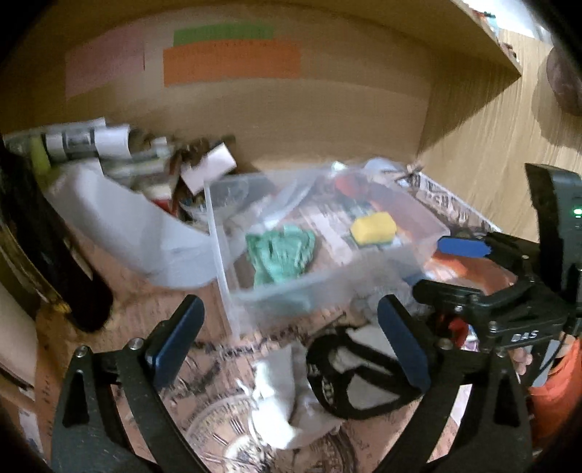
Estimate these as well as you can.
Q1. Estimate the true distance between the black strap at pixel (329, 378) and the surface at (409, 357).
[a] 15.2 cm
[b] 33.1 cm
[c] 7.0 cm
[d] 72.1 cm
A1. c

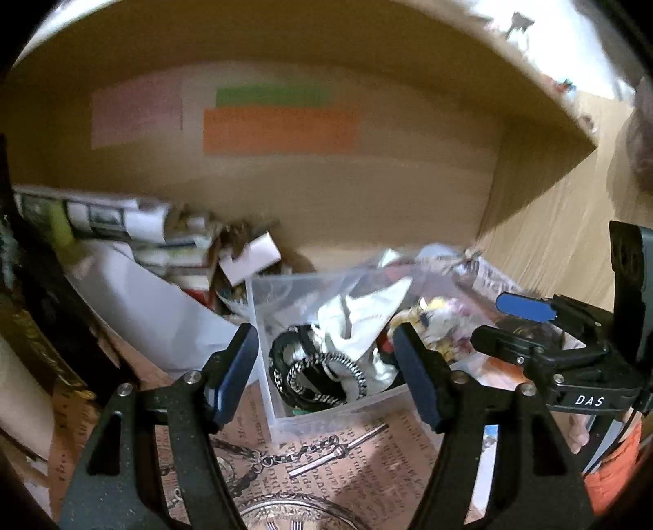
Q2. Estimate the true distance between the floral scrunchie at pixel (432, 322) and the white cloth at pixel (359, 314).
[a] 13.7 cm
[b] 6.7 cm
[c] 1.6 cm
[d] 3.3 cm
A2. b

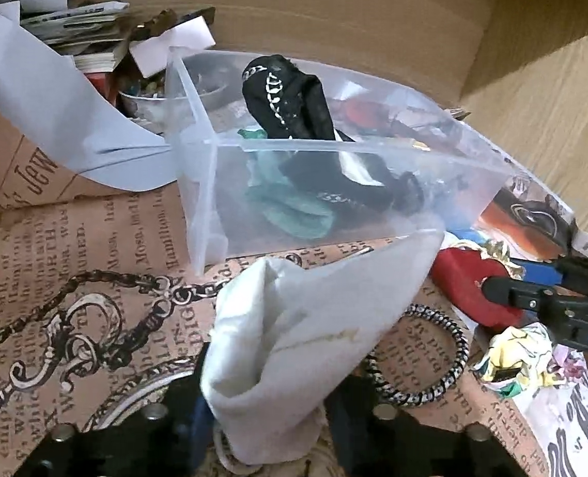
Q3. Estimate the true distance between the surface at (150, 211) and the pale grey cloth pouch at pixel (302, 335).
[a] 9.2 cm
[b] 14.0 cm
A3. b

